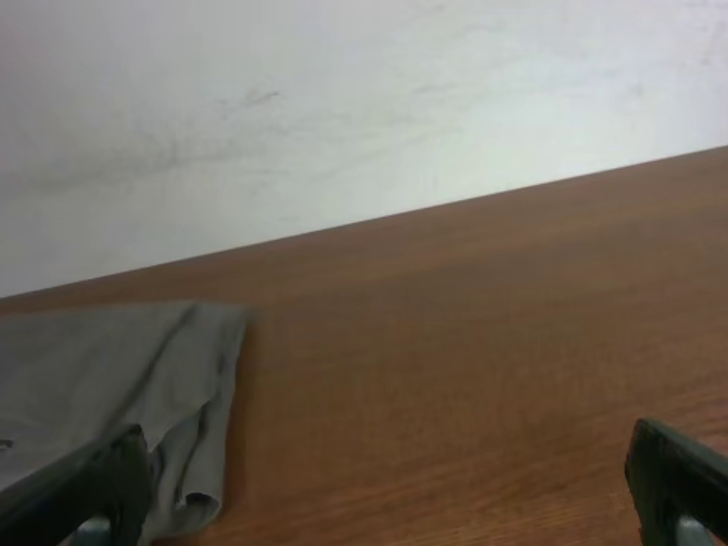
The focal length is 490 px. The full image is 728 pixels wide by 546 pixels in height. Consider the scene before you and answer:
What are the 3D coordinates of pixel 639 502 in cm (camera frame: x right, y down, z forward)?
(5.1, 4.3, 8.8)

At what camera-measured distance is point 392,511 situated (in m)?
0.275

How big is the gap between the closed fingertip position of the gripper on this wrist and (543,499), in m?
0.211

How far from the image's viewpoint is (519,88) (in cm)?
58.0

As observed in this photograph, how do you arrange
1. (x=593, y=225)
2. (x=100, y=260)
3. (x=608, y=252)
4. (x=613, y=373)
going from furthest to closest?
(x=100, y=260) → (x=593, y=225) → (x=608, y=252) → (x=613, y=373)

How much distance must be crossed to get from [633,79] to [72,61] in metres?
0.638

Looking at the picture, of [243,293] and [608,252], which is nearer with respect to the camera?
[608,252]

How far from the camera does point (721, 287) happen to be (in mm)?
386

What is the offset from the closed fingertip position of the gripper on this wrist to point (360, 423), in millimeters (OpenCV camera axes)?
(-7, 69, 241)

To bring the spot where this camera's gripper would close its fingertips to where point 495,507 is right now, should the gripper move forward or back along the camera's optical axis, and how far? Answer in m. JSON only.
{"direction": "forward", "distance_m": 0.169}

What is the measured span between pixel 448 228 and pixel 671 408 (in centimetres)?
32.5

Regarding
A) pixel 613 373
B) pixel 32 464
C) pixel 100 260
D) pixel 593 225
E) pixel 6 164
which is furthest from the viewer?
pixel 100 260

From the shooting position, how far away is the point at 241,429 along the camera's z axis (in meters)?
0.354

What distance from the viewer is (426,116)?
58.5 cm

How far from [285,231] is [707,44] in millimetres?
571

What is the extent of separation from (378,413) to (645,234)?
1.098 ft

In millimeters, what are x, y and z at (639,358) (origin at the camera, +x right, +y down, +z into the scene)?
(195, 61, 336)

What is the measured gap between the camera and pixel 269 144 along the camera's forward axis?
0.583 metres

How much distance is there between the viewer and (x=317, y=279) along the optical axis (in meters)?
0.522

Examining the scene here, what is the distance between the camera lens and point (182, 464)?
0.300m

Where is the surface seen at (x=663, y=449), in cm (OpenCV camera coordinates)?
(5.1, 3.0, 8.0)

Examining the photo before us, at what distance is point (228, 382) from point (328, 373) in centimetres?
7.5

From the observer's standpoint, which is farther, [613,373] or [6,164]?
[6,164]

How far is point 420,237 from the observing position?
564mm

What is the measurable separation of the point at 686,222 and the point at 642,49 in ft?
0.768

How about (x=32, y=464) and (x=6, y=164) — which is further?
(x=6, y=164)

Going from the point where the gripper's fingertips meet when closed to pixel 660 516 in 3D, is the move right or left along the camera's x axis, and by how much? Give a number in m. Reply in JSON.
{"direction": "right", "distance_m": 0.047}
